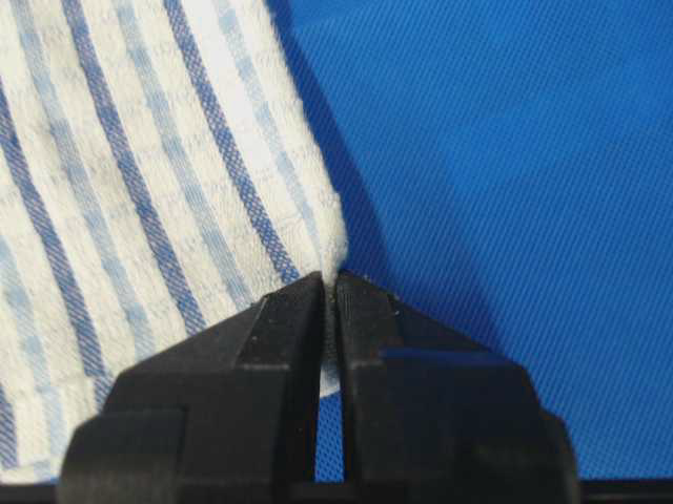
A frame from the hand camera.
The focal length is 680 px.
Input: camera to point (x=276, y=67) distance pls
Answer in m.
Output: ~0.179m
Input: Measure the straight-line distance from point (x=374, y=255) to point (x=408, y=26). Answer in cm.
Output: ~6.3cm
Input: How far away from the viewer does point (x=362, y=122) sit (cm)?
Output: ~18.1cm
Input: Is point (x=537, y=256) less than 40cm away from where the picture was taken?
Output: yes
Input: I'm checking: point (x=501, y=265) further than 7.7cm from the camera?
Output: yes
